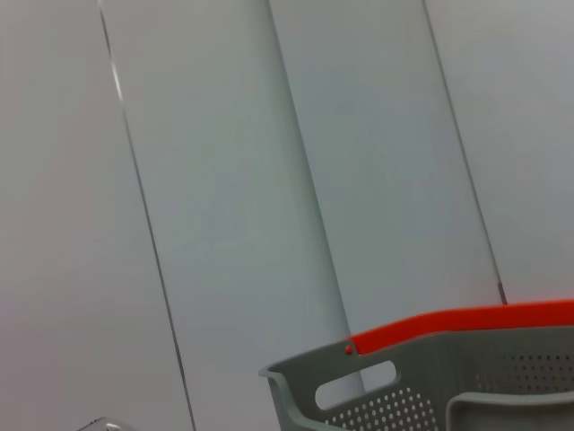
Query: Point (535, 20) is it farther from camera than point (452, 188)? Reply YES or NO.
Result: NO
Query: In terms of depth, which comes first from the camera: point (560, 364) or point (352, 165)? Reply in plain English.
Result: Point (560, 364) is closest.
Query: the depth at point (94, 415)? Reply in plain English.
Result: Roughly 0.820 m.
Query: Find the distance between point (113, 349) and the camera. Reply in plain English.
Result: Around 0.840 m.
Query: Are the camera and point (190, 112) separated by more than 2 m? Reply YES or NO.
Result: NO
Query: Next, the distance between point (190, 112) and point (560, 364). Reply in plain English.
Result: ~0.658 m
